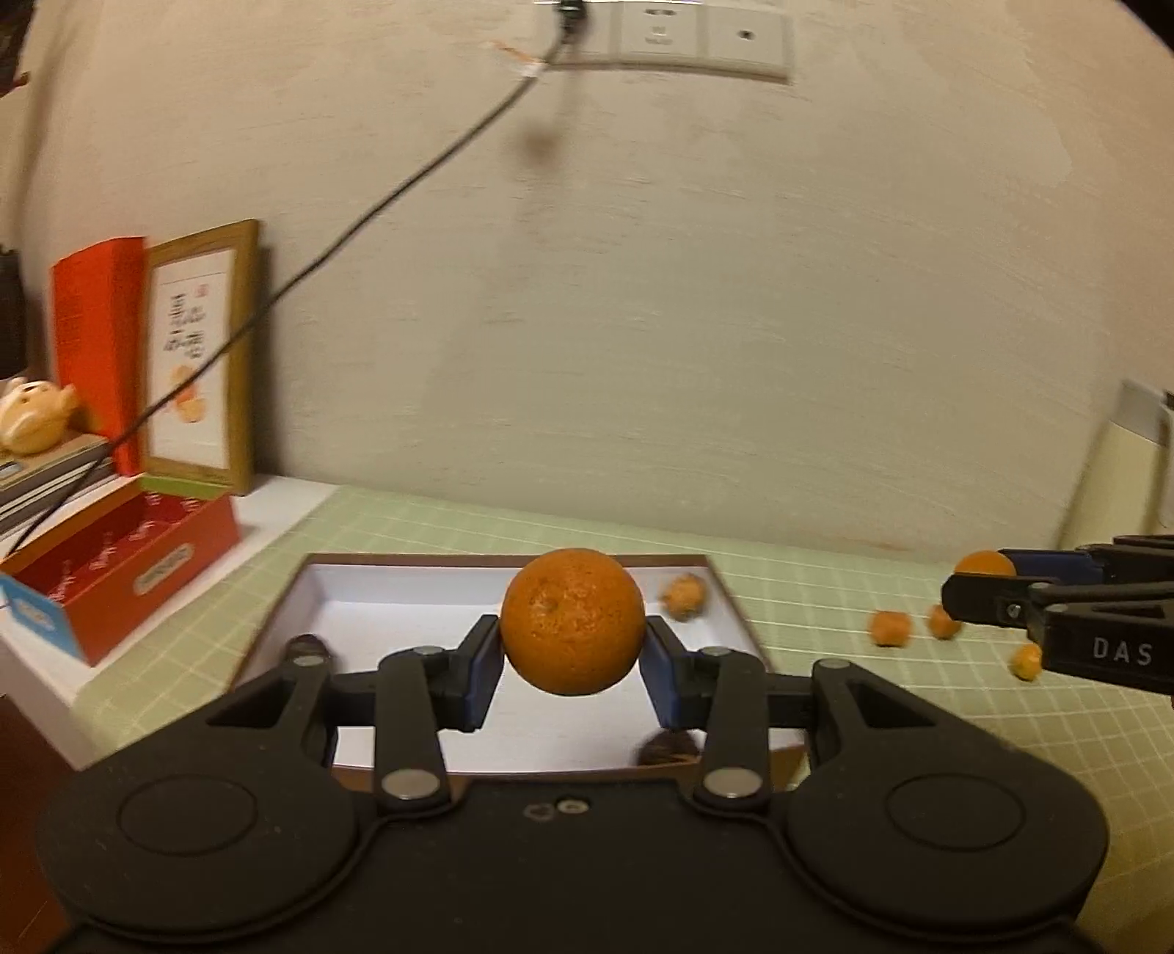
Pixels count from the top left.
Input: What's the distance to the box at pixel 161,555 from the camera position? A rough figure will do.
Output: 382 millimetres.
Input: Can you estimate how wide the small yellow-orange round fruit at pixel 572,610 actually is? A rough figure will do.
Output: 38 millimetres.
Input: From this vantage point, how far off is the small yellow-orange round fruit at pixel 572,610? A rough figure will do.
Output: 135 millimetres.
